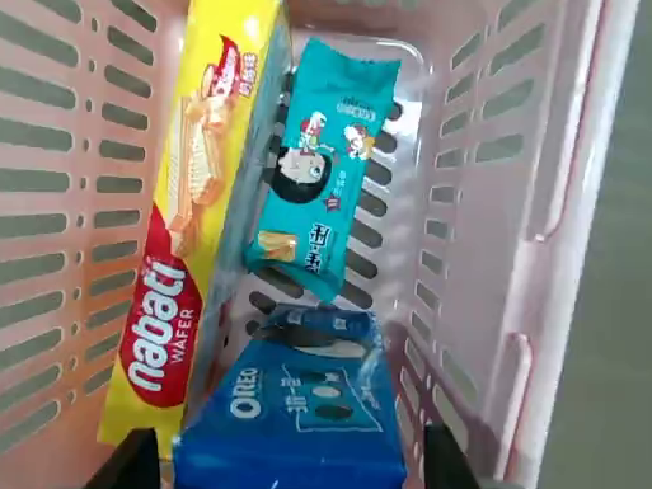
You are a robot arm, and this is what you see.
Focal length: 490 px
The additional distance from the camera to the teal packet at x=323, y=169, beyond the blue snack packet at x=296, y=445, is 12 cm.
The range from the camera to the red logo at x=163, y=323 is 20 cm.
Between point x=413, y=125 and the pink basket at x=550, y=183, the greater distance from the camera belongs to point x=413, y=125.
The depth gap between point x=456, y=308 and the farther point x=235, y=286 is 8 cm.
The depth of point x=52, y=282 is 20 cm.
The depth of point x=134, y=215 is 27 cm.
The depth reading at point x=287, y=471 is 12 cm.
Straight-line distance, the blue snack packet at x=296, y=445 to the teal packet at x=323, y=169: 15 cm.
